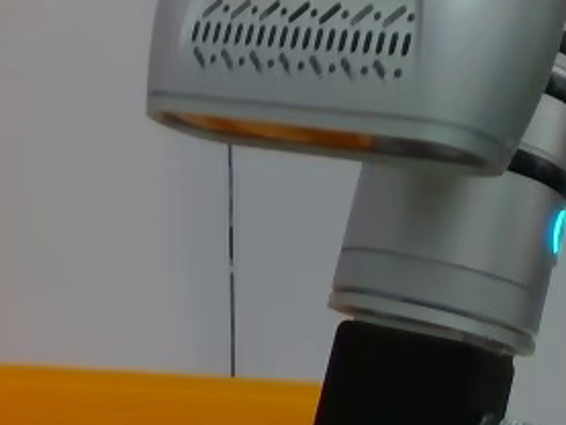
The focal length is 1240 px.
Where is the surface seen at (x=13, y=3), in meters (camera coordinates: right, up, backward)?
(-0.153, 0.120, -0.724)

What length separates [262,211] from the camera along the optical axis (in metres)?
0.920

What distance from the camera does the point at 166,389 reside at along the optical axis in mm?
563

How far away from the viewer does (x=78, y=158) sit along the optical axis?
2.544 feet

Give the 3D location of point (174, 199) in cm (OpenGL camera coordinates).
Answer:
(-7.5, 0.9, -87.0)

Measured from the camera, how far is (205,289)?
0.905m

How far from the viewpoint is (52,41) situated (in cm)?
75.5

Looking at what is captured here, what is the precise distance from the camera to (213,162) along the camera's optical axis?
918mm

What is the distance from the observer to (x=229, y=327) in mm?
932

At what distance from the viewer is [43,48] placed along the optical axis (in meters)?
0.746

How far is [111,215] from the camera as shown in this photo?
80.3cm
